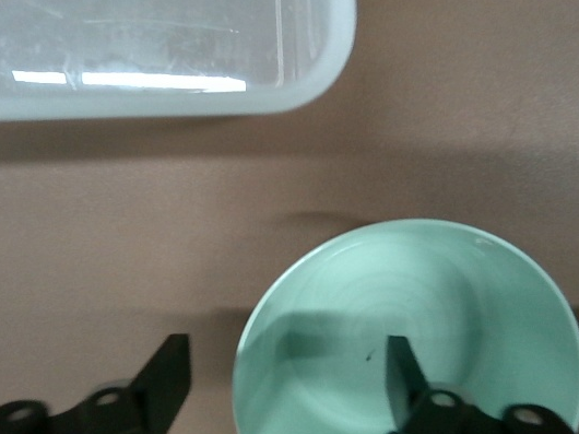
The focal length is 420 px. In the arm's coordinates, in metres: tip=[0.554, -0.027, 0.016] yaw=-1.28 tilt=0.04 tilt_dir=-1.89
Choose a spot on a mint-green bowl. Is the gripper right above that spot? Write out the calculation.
Mint-green bowl: at (491, 328)
Where the gripper would land: (288, 348)
Error right in the picture ≈ 0.086 m
Error up in the picture ≈ 0.008 m
Picture right, in the arm's axes = (cos(yaw), sin(yaw)) = (cos(-1.28), sin(-1.28)) = (0.287, -0.958)
Picture up, in the arm's axes = (-sin(yaw), cos(yaw)) = (0.958, 0.287)
Move = error right · picture right + error up · picture up = 0.086 · (0.287, -0.958) + 0.008 · (0.958, 0.287) = (0.032, -0.080) m
Target = tip + move = (0.554, -0.027) + (0.032, -0.080) = (0.586, -0.107) m
Distance to move = √(0.032² + (-0.080)²) = 0.086 m
Lined up (within 0.02 m)? 0.086 ≥ 0.02, so no
